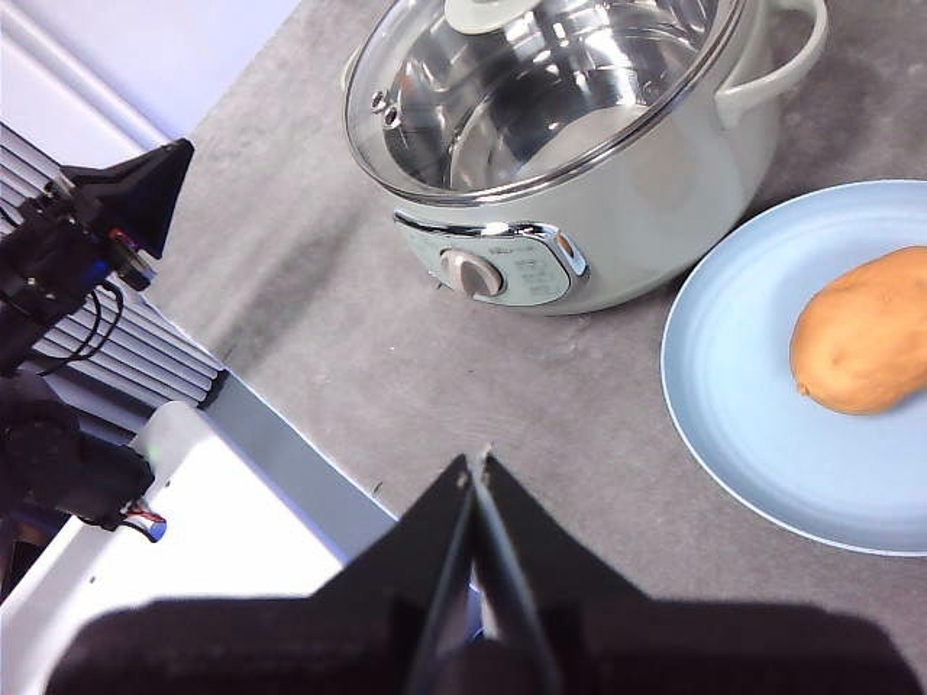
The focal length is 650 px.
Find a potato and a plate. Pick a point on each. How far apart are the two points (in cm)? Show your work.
Potato: at (861, 329), depth ≈ 29.4 cm
Plate: at (837, 478), depth ≈ 31.7 cm
Offset across the image ≈ 7.2 cm
Depth offset = 31.7 - 29.4 = 2.3 cm
Straight-line distance = sqrt(offset across the image^2 + depth offset^2) = sqrt(7.2^2 + 2.3^2) = 7.6 cm
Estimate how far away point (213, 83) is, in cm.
134.8
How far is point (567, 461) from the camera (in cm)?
38.9
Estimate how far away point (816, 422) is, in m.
0.333
